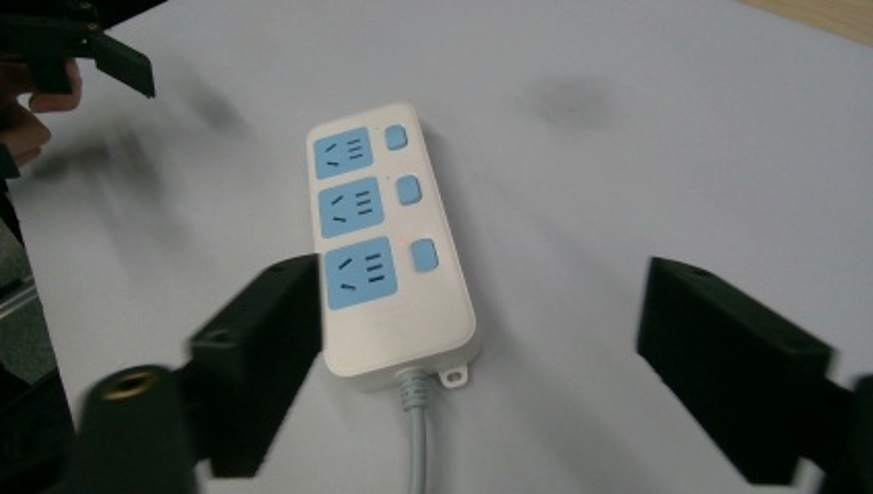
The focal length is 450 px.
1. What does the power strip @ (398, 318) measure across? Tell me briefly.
Just about 6.7 cm.
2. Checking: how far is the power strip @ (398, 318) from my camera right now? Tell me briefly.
Looks like 20.2 cm.
